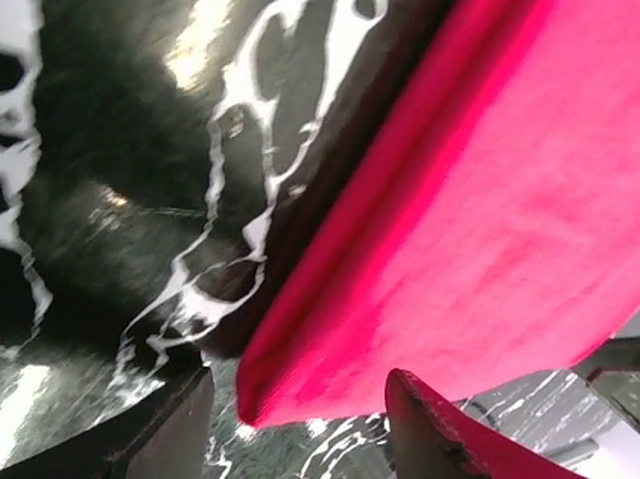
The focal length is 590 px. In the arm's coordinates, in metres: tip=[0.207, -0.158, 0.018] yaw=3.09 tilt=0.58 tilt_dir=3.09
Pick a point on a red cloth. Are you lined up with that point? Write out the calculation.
Red cloth: pixel (590, 113)
Going straight down, the gripper lands at: (292, 378)
Gap right in the picture ≈ 0.088 m
Gap up in the picture ≈ 0.046 m
Picture right, in the arm's axes = (cos(yaw), sin(yaw)) = (cos(3.09), sin(3.09)) = (-0.999, 0.052)
Picture up, in the arm's axes = (-sin(yaw), cos(yaw)) = (-0.052, -0.999)
Move = gap right × picture right + gap up × picture up = 0.088 × (-0.999, 0.052) + 0.046 × (-0.052, -0.999) = (-0.090, -0.041) m
New position = tip + move = (0.207, -0.158) + (-0.090, -0.041) = (0.117, -0.199) m
Distance to move = √((-0.090)² + (-0.041)²) = 0.099 m
Lined up (within 0.02 m)? 0.099 ≥ 0.02, so no
